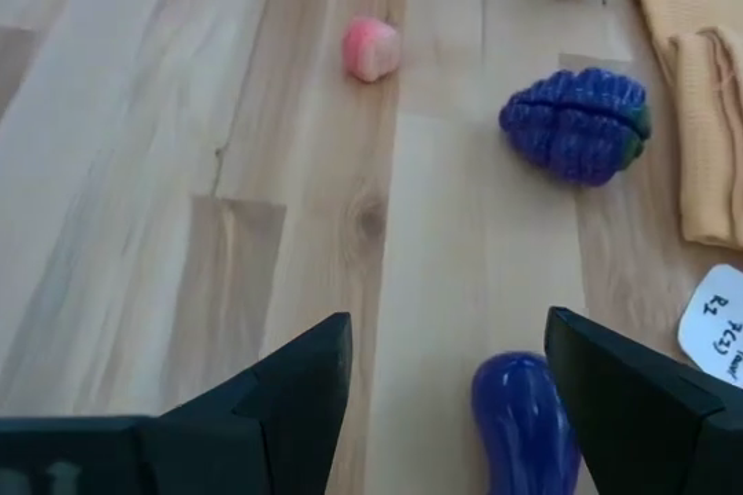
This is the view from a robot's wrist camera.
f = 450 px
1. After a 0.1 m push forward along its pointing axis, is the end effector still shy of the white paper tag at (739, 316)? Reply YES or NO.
NO
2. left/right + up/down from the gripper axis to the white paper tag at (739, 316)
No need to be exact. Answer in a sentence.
The alignment correction needed for the white paper tag at (739, 316) in the tool frame is 0.13 m to the right and 0.04 m down.
